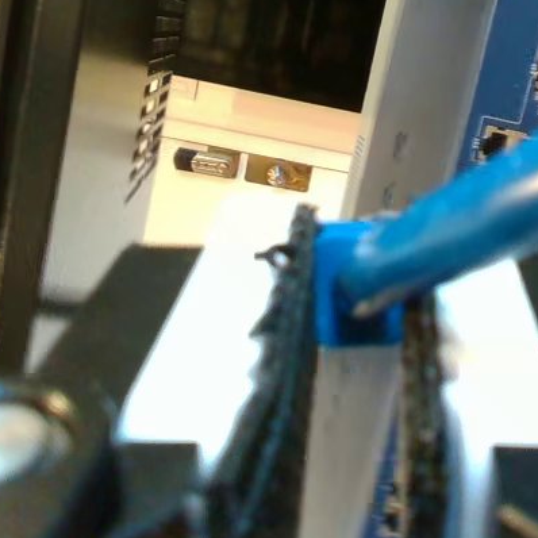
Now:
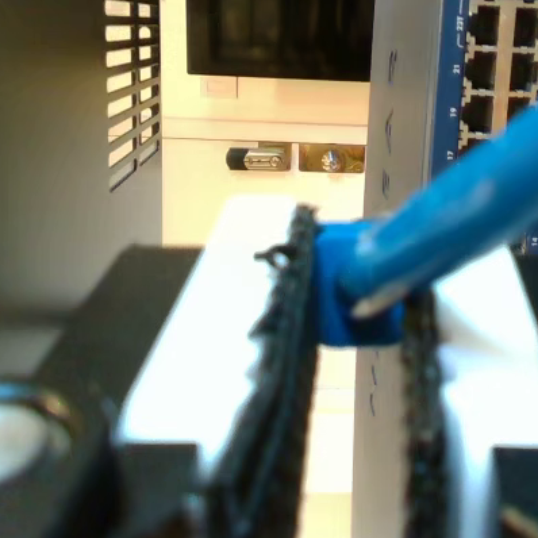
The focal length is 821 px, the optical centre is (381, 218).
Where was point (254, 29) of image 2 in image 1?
[220, 33]
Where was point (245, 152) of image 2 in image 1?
[193, 154]
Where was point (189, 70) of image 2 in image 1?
hidden
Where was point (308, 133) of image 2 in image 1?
[258, 145]
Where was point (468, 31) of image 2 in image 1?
[481, 151]
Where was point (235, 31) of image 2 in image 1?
[200, 33]
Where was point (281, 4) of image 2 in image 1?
[250, 14]
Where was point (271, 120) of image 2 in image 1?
[222, 124]
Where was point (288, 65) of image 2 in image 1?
[248, 73]
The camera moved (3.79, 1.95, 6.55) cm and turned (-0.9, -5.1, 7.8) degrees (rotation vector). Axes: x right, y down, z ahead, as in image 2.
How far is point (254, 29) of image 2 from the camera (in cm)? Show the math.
Same point in image 1: (220, 33)
Lens distortion: small
Corrected for the turn = (220, 33) rotated by (0.9, 5.1, -7.8) degrees = (270, 41)
Shift in x = 270 − 254 = 16 px
Pixels from centre = 270 − 381 = -111 px
Depth = (focal length × move right − pixels from centre × move ahead) ÷ shift = (821 × 3.79 − (-111) × 6.55) ÷ 16 = (3111.59 − (-727.05)) ÷ 16 = 3838.64 ÷ 16 = 239.9 cm
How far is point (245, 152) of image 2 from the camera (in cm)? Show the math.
Same point in image 1: (193, 154)
Lens distortion: small
Corrected for the turn = (193, 154) rotated by (0.9, 5.1, -7.8) degrees = (261, 163)
Shift in x = 261 − 245 = 16 px
Pixels from centre = 261 − 381 = -120 px
Depth = (focal length × move right − pixels from centre × move ahead) ÷ shift = (821 × 3.79 − (-120) × 6.55) ÷ 16 = (3111.59 − (-786)) ÷ 16 = 3897.59 ÷ 16 = 243.6 cm
